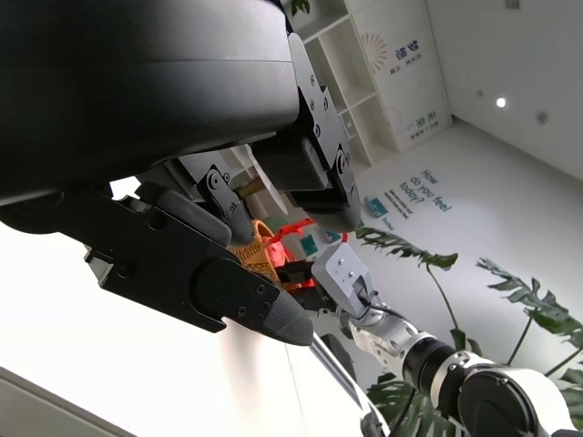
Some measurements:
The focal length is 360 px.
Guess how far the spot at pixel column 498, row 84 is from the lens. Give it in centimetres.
306.0 cm

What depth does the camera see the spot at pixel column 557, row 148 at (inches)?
111.7 in

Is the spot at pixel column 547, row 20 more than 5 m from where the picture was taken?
no

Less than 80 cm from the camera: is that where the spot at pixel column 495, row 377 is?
yes

